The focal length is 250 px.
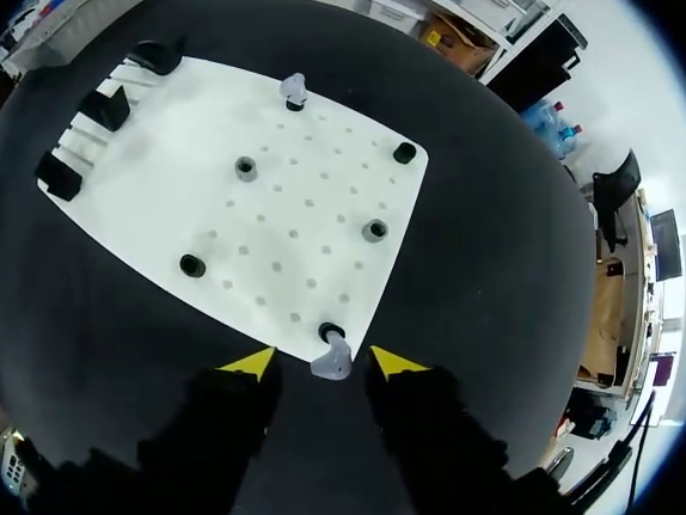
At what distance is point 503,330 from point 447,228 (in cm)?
10.0

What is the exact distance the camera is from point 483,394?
16.2 centimetres

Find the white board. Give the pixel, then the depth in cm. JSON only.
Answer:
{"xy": [287, 208], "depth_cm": 13.5}

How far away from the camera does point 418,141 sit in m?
0.174

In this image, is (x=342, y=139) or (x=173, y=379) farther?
(x=342, y=139)

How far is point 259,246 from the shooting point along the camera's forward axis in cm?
12.9

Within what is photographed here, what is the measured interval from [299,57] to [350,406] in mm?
265

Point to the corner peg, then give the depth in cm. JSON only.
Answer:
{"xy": [329, 331], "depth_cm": 12.2}

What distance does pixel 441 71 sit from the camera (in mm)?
202

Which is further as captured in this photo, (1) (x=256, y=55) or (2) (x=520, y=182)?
(2) (x=520, y=182)

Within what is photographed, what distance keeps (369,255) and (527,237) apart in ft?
0.562

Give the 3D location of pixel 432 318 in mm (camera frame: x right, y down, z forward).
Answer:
(59, 40, 156)

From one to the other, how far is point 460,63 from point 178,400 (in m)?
1.601

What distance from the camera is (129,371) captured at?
0.103 meters

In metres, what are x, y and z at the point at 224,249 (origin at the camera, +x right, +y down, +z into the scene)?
(-0.063, -0.005, 0.124)

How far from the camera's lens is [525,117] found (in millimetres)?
1146

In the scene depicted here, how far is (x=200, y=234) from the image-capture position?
0.122 metres

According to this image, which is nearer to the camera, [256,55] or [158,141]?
[158,141]

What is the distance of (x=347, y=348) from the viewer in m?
0.105
